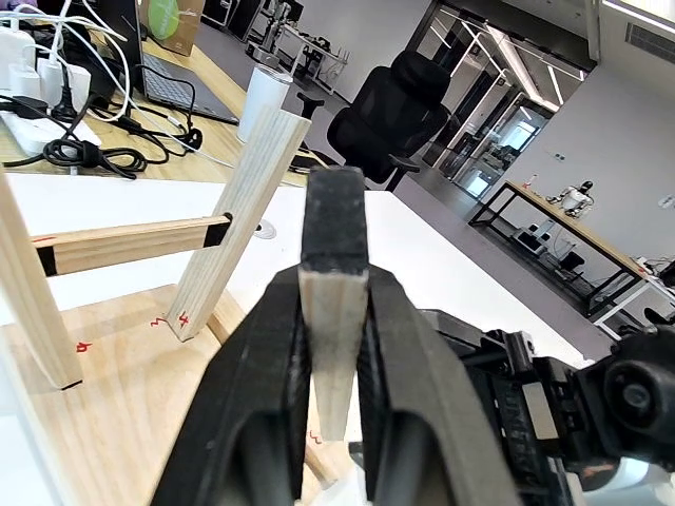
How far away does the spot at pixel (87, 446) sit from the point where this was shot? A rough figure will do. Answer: About 8 inches.
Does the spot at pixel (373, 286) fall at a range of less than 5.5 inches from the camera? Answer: Yep.
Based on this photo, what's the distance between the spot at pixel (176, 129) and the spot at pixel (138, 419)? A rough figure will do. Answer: About 25 inches.
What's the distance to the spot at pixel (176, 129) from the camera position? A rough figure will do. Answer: About 27 inches.
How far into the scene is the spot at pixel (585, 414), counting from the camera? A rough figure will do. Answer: About 6 inches.
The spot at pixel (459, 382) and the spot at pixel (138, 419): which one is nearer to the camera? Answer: The spot at pixel (459, 382).
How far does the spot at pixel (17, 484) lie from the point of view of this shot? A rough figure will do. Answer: About 8 inches.
